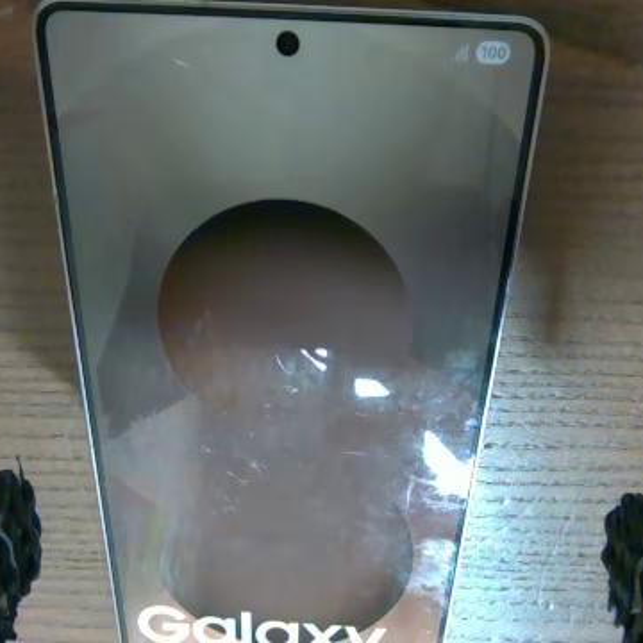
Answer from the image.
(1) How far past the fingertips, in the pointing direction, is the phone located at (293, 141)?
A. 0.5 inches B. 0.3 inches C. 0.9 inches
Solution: C
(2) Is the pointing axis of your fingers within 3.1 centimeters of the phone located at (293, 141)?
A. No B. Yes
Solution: A
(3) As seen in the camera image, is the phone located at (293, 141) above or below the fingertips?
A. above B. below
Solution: A
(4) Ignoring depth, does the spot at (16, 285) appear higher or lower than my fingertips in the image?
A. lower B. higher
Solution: B
